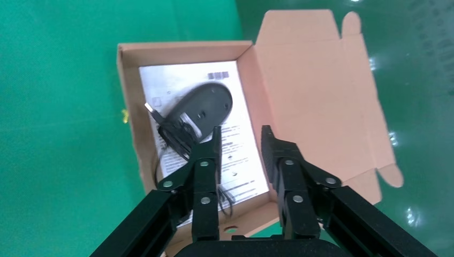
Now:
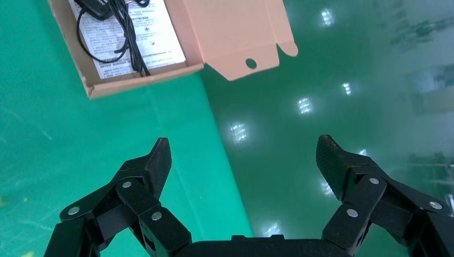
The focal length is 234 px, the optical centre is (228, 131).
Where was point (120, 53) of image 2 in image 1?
hidden
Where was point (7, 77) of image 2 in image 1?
[77, 243]
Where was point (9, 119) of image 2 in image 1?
out of view
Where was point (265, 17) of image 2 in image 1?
[364, 139]
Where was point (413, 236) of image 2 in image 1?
on the gripper
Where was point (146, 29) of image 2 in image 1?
[230, 157]
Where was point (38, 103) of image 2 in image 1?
out of view
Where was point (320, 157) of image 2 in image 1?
on the gripper
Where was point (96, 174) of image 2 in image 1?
out of view
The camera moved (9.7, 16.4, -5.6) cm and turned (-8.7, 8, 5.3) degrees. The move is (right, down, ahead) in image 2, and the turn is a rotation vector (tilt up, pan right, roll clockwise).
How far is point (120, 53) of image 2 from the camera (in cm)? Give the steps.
Same point in image 1: hidden, so can't triangulate
Depth by eye: about 37.3 cm
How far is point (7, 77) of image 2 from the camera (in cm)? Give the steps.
Same point in image 1: (77, 243)
Lens distortion: small
Corrected for the turn = (77, 243) rotated by (8.7, -8, -5.3) degrees = (49, 226)
Disparity in y = 226 - 77 = 149 px
Pixels from centre = 226 - 131 = 95 px
Depth = (focal length * move down - pixels from centre * move ahead) / disparity = (234 * 16.4 - 95 * (-5.6)) / 149 = (3837.6 - (-532)) / 149 = 4369.6 / 149 = 29.3 cm
